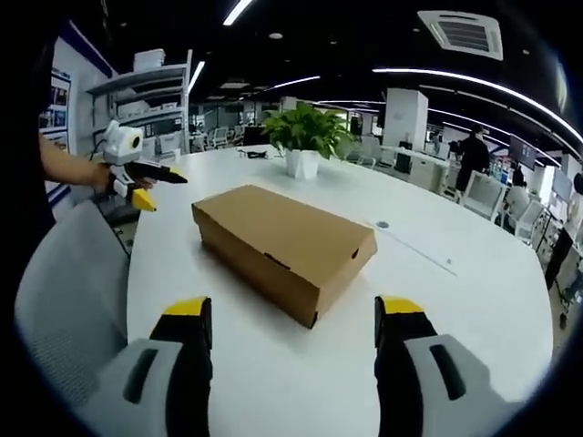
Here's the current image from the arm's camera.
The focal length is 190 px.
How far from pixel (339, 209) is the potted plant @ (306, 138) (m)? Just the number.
0.337
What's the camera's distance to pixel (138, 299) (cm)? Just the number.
22.3
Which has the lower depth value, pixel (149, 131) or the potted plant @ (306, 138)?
potted plant @ (306, 138)
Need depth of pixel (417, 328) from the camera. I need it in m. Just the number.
0.061
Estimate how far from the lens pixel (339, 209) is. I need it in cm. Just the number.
55.6
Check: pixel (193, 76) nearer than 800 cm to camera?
Yep.
